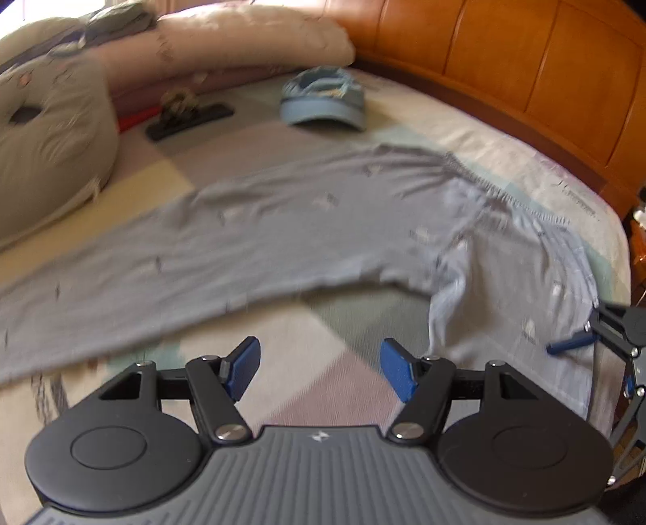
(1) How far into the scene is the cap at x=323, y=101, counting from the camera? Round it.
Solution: 18 in
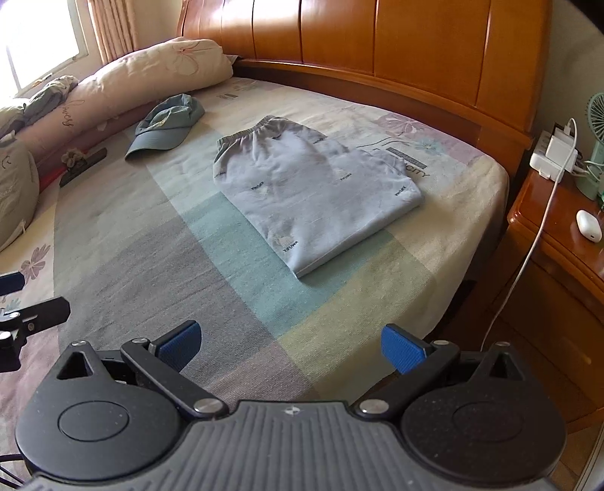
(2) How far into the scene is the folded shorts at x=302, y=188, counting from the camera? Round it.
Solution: 14 in
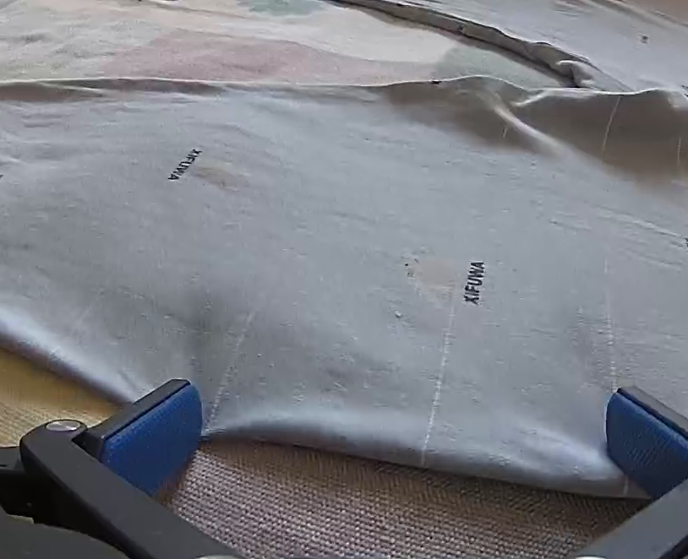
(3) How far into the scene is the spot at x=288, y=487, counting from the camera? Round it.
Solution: 6 in
